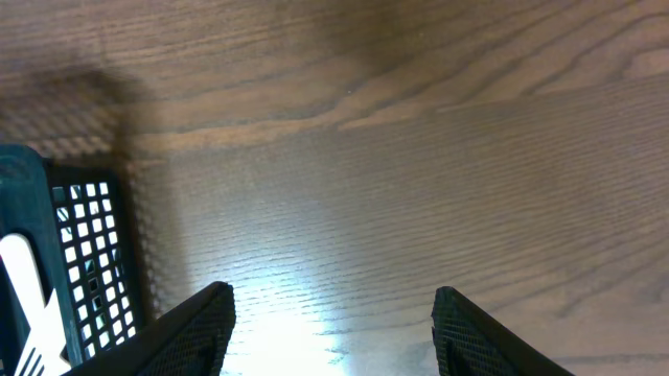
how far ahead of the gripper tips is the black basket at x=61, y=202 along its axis 10.4 cm
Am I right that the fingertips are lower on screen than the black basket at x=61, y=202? yes
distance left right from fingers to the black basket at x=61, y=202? left: 16.0 cm
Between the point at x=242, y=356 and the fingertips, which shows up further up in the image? the fingertips
